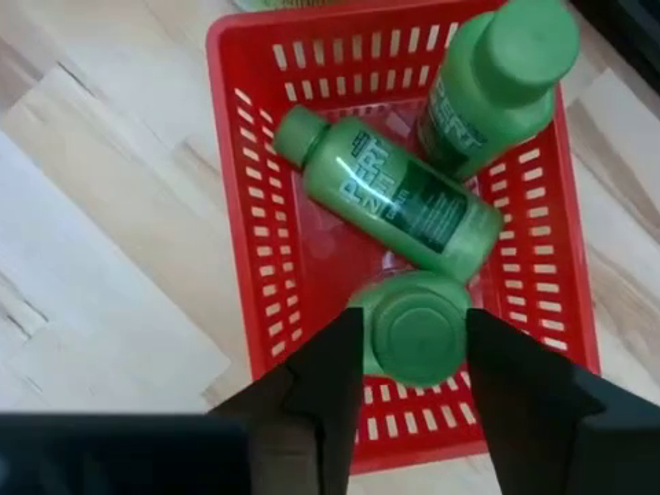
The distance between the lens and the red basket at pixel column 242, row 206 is 14.6 centimeters.
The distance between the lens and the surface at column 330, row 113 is 19.9 centimeters.
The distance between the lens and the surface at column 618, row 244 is 19.3 centimeters.
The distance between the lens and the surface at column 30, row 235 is 20.8 centimeters.
